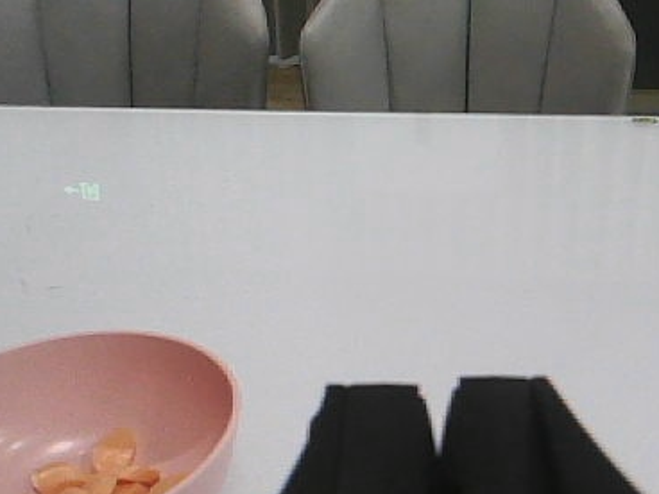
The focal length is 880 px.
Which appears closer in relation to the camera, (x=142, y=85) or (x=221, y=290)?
(x=221, y=290)

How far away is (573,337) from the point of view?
0.507 metres

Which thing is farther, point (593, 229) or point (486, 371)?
point (593, 229)

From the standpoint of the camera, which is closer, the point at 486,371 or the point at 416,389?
the point at 416,389

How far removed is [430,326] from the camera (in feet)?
1.721

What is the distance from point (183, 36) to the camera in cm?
138.2

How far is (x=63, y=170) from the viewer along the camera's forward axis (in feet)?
2.587

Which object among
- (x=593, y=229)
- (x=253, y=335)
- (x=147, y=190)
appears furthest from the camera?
(x=147, y=190)

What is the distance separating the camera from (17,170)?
79.2cm

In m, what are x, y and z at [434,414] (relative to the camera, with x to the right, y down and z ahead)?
(0.052, 0.084, 0.442)

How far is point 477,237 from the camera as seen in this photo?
0.636 metres

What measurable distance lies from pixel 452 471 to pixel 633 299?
477 millimetres

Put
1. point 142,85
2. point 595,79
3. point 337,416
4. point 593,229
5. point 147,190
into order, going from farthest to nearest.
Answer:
point 142,85 > point 595,79 > point 147,190 > point 593,229 > point 337,416

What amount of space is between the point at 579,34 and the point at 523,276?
737mm

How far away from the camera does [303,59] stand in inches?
49.44

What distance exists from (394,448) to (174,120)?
84.7 centimetres

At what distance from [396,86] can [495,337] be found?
86.4 centimetres

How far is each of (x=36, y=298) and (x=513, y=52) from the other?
0.896m

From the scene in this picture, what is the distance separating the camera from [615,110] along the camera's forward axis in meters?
1.180

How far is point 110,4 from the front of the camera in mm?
1415

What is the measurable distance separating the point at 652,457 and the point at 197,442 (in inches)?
8.25

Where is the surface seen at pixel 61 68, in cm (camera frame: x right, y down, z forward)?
(-41.5, -27.9, 142.3)

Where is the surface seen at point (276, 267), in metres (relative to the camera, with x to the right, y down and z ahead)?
(-0.035, 0.014, 0.604)
